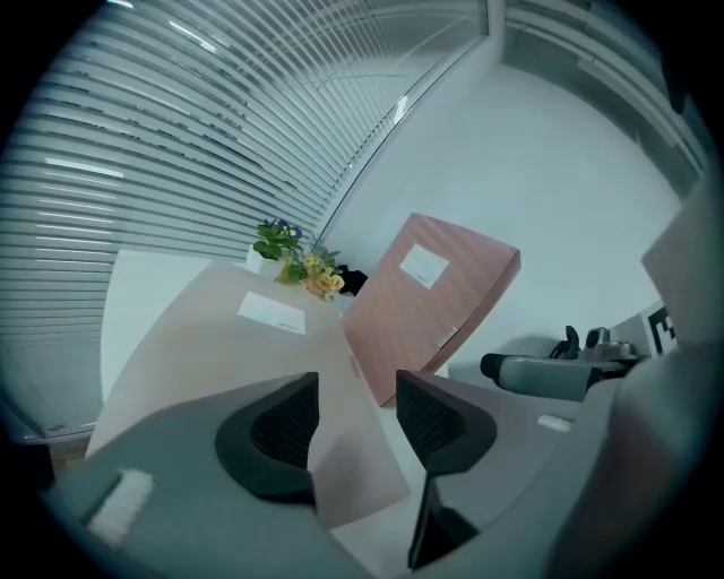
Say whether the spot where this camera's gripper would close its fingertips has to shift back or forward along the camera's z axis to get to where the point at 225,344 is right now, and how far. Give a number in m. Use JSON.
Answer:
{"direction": "forward", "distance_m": 0.024}

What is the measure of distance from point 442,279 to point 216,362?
295 millimetres

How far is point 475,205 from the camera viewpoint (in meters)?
0.601

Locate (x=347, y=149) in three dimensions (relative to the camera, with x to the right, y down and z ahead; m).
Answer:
(-0.046, -0.430, 0.445)

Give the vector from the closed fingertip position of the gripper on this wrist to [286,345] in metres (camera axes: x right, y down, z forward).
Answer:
(-0.097, 0.014, 0.075)

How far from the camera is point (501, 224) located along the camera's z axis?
0.558m

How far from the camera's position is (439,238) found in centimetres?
28.0

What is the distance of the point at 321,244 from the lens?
0.580 metres

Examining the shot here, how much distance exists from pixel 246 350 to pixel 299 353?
0.061 meters

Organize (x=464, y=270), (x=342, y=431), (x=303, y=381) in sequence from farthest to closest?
(x=464, y=270) > (x=342, y=431) > (x=303, y=381)

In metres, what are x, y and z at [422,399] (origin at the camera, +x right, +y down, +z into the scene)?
(0.029, 0.055, 0.072)

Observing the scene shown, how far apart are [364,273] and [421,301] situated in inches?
22.05

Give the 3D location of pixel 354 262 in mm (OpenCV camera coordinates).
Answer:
(-39, -124, 830)

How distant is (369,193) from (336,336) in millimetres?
531

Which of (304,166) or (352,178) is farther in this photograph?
(352,178)

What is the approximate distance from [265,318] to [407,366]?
0.710ft

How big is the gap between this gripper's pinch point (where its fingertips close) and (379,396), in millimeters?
201

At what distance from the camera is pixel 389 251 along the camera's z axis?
37.1cm

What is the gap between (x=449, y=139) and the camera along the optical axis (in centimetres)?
61.9

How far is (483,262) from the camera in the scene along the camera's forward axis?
0.688 ft

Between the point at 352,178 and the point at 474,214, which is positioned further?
the point at 474,214

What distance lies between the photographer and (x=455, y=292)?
0.230 m

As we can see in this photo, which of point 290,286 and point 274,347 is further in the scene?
point 290,286

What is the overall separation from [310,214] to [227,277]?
0.372 meters

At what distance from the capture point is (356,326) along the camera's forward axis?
370 mm

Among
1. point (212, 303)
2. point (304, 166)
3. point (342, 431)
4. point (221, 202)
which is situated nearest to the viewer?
point (342, 431)

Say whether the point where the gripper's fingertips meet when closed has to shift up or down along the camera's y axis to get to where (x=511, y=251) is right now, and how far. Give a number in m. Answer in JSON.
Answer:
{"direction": "up", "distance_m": 0.102}
